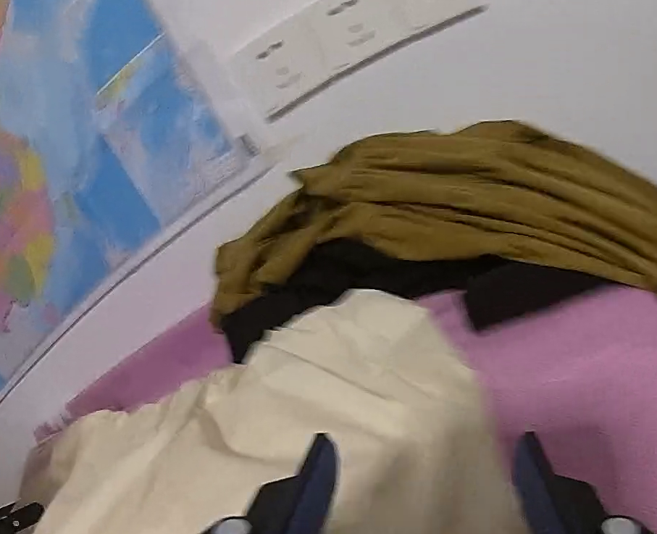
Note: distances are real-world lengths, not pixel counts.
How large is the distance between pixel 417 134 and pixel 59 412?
78.4 cm

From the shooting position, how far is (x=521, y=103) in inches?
16.75

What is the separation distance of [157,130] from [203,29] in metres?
0.12

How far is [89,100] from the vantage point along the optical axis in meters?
0.47

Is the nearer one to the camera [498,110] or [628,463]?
[628,463]

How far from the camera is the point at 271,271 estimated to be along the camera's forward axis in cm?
39.8

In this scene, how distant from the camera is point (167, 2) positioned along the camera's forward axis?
0.42m

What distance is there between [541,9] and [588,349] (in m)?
0.37

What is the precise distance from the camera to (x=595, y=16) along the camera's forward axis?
0.37 meters

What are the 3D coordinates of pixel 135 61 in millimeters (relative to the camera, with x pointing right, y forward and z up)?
(-232, 448, 242)

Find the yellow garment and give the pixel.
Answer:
(349, 417)

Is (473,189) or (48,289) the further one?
(48,289)

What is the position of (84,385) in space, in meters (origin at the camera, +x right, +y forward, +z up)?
(-0.430, 0.672, -0.178)

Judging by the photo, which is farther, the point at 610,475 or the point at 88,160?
the point at 88,160

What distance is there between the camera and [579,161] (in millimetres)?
289

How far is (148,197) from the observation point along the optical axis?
1.702 feet

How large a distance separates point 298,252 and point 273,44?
9.13 inches

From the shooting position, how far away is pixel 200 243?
1.767 ft
